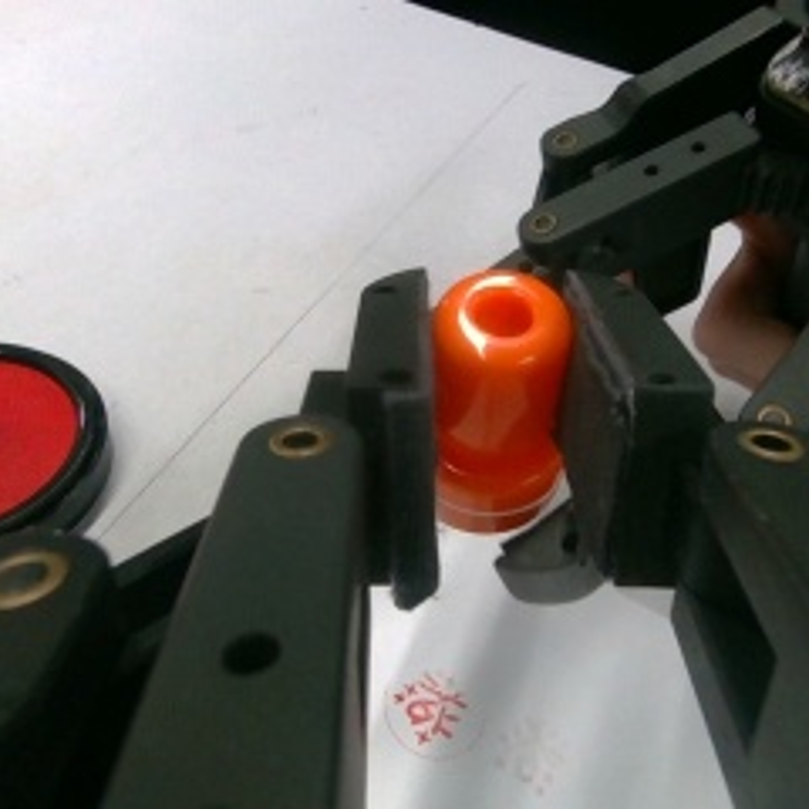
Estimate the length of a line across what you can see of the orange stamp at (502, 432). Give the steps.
Real size ≈ 3.9 cm
Edges: (502, 271), (502, 530)
Apparent size = 530 − 271 = 259 px
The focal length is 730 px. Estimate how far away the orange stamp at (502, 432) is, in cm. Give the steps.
Depth = focal length × real size ÷ apparent size = 730 × 3.9 ÷ 259 = 11.0 cm
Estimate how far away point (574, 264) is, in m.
0.147
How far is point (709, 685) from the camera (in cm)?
7.5
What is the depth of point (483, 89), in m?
0.387
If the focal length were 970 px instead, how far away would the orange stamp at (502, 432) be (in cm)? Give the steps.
Depth = focal length × real size ÷ apparent size = 970 × 3.9 ÷ 259 = 14.6 cm
